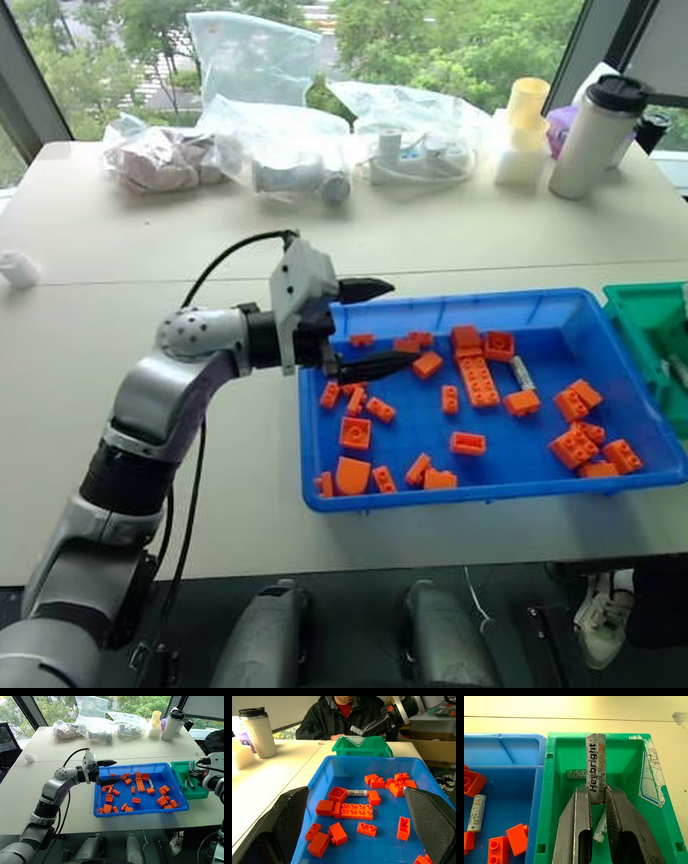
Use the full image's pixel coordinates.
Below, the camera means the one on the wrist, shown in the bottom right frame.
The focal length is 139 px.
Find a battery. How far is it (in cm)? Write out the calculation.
Location: (596, 773)
Opposite edges: (595, 733), (596, 803)
Apparent span = √((596 − 595)² + (803 − 733)²) = 70 px
True span ≈ 4.8 cm
Depth = focal length × true span / apparent span = 139 × 4.8 / 70 = 9.5 cm
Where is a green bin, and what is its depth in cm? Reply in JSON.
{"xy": [628, 766], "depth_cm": 19.3}
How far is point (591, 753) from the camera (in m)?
0.095
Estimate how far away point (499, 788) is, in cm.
21.0
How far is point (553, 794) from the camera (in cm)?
13.4
